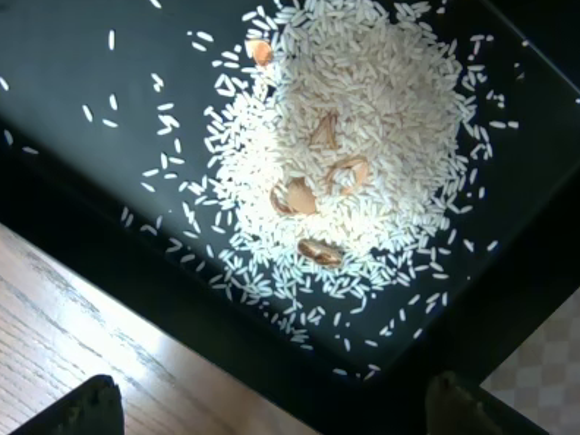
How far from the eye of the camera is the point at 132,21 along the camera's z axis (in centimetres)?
18.7

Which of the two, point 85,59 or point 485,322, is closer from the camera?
point 85,59

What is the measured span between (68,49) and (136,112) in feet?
0.117

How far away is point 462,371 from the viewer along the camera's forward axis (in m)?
0.206

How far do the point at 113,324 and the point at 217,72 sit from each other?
0.128 meters

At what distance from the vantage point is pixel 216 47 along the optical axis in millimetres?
191

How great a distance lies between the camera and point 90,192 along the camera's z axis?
0.669 ft

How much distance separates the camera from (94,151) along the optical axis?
0.199 m

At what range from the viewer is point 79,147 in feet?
0.652

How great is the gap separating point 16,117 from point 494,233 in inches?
8.42

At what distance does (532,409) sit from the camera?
24.6 centimetres

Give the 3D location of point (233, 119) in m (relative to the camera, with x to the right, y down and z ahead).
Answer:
(-0.024, -0.041, 0.199)

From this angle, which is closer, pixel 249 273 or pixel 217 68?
pixel 217 68

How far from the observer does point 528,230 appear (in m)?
0.218

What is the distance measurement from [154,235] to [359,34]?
0.121 m

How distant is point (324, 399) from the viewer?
21.5cm

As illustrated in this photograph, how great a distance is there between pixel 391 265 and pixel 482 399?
0.148 metres

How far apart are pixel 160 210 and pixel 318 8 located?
10.6 cm

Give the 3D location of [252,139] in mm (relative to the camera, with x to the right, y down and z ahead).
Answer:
(-16, -32, 200)

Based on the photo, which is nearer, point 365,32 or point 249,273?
point 365,32

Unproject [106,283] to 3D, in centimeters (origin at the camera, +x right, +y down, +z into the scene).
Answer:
(-7.0, 2.5, 17.7)
